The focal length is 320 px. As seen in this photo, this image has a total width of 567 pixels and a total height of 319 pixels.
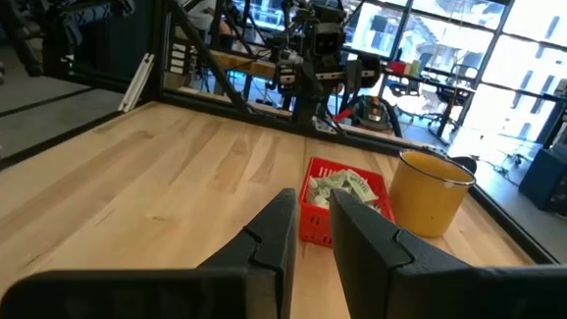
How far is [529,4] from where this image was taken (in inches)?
141.76

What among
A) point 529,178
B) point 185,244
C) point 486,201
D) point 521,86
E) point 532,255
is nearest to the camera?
point 185,244

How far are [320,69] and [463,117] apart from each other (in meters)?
3.927

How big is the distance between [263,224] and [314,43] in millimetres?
535

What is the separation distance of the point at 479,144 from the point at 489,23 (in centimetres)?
144.6

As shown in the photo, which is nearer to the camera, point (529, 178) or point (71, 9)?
point (71, 9)

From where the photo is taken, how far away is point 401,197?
45.7 cm

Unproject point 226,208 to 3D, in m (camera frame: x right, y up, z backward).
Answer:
(-0.074, -0.063, -0.418)

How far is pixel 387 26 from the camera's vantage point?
3783 mm

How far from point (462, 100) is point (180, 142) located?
13.340ft

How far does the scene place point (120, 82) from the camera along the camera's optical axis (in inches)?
30.15

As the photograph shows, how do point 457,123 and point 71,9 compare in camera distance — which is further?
point 457,123

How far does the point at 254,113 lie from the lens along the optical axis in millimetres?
752

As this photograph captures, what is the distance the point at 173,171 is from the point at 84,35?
580 millimetres

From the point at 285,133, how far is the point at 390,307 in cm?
69.0

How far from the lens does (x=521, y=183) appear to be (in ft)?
10.307

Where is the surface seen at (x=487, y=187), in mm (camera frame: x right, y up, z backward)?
(1972, -275, -3044)

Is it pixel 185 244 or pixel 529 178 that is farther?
pixel 529 178

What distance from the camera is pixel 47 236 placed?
12.23 inches

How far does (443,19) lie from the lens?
12.125 feet

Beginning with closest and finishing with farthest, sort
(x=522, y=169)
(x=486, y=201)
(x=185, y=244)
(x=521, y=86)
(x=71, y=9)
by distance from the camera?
(x=185, y=244), (x=486, y=201), (x=71, y=9), (x=522, y=169), (x=521, y=86)

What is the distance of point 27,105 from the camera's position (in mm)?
2365

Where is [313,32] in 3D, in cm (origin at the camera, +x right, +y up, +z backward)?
(5.3, 22.6, -56.3)
